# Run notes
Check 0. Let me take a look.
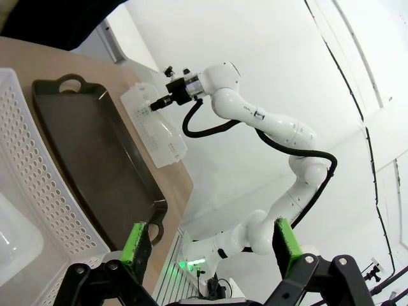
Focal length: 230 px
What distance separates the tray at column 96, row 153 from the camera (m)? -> 0.46 m, roughly.
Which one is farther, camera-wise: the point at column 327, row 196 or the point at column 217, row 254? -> The point at column 327, row 196, by depth.
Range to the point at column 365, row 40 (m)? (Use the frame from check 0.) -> Around 1.27 m.
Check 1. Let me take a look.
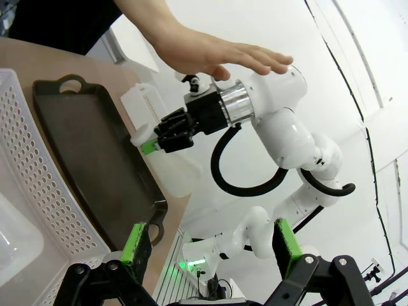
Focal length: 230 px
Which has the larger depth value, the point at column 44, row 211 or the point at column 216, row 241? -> Probably the point at column 216, row 241.
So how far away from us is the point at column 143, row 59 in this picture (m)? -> About 1.14 m from the camera.
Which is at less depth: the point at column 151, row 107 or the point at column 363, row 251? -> The point at column 151, row 107, I think.
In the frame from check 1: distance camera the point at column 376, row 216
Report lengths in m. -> About 1.60 m from the camera.
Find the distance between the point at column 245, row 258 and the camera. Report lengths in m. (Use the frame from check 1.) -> Roughly 1.77 m.
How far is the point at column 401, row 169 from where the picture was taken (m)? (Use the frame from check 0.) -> The point at column 401, row 169 sits about 1.48 m away.
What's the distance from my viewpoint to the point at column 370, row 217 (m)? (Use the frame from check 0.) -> That's 1.61 m.
